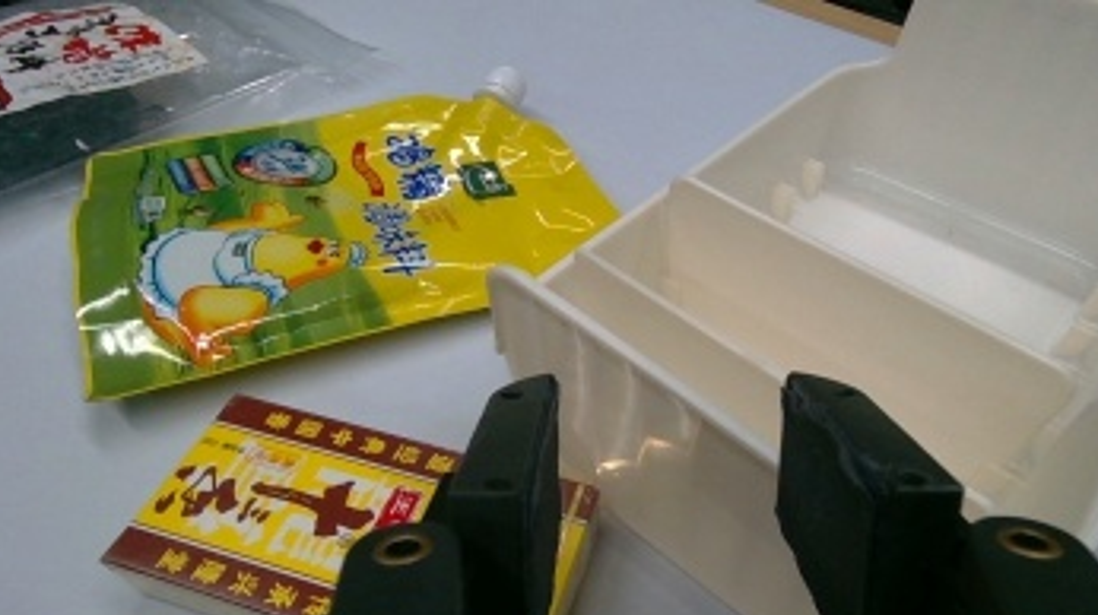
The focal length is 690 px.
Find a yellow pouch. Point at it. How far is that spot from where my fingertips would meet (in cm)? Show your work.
Where the fingertips would meet: pixel (665, 420), depth ≈ 11.2 cm
Yellow pouch: pixel (322, 223), depth ≈ 27.5 cm
Forward = object depth - fingertip depth = 27.5 - 11.2 = 16.3 cm
Right of the fingertips ≈ -12.4 cm
Down from the fingertips ≈ -6.9 cm
Straight-line distance = √(forward² + right² + down²) = √(16.3² + (-12.4)² + (-6.9)²) = 21.6 cm
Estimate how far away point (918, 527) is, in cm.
7.2
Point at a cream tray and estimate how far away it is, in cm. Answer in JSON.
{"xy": [921, 299], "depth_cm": 18.7}
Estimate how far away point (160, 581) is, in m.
0.18
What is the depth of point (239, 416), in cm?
20.9
